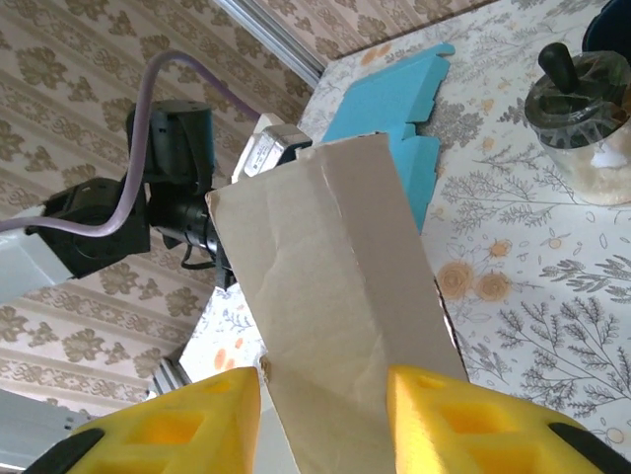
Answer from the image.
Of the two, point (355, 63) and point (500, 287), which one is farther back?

point (355, 63)

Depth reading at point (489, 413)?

0.070 m

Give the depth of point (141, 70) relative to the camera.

0.720 m

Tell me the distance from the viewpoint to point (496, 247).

0.370 m

